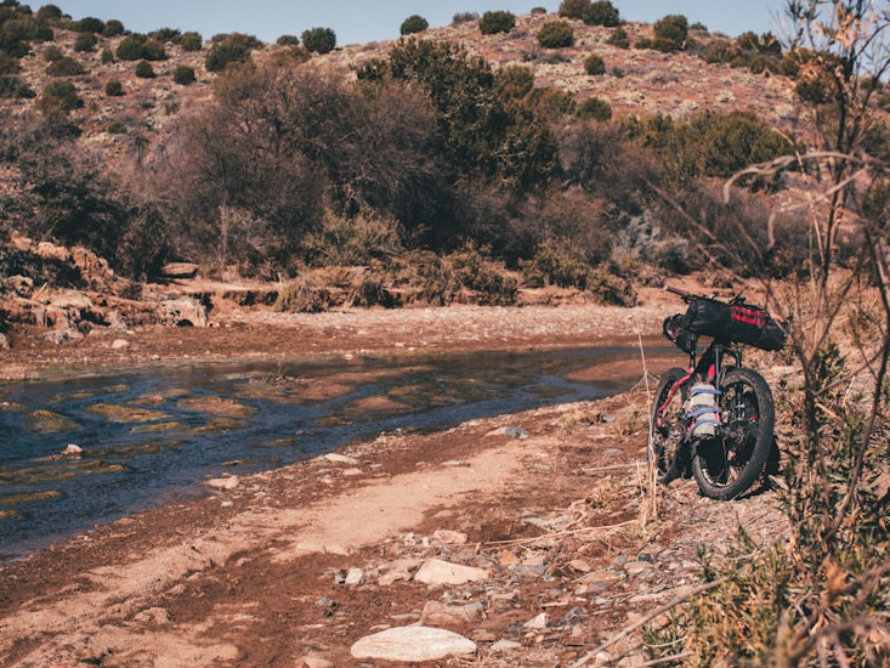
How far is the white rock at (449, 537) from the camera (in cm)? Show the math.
Edges: (431, 536), (467, 538)
True size ≈ 27.2 cm
Size in pixels = √((467 − 431)² + (538 − 536)²) = 36 px
Focal length ≈ 880 px
Distance = focal length × true size / size in pixels = 880 × 27.2 / 36 = 664.9 cm
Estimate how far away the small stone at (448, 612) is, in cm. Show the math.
Edges: (421, 611), (481, 614)
True size ≈ 33.9 cm
Size in pixels = √((481 − 421)² + (614 − 611)²) = 60 px
Distance = focal length × true size / size in pixels = 880 × 33.9 / 60 = 497.2 cm
